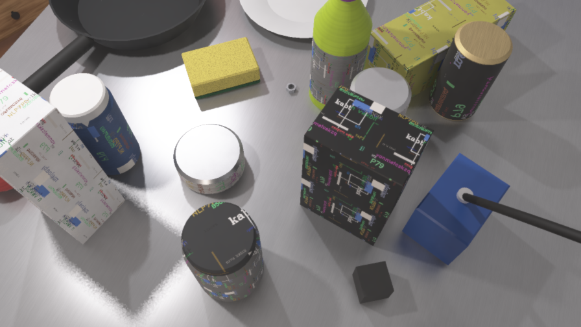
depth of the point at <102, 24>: 71 cm
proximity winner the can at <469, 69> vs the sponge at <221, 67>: the can
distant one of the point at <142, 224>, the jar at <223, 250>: the point at <142, 224>
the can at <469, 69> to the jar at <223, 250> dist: 35 cm
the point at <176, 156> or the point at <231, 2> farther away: the point at <231, 2>
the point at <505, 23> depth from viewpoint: 64 cm
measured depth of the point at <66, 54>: 62 cm
